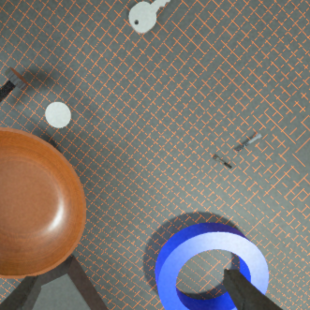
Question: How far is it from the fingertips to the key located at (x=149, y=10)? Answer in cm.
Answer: 21.3 cm.

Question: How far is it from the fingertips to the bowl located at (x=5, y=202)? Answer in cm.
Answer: 17.5 cm.

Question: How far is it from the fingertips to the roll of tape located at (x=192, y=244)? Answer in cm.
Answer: 12.8 cm.

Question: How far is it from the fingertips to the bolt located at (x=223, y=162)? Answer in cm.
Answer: 16.2 cm.

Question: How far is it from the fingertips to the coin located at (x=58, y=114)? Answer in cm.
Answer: 16.7 cm.

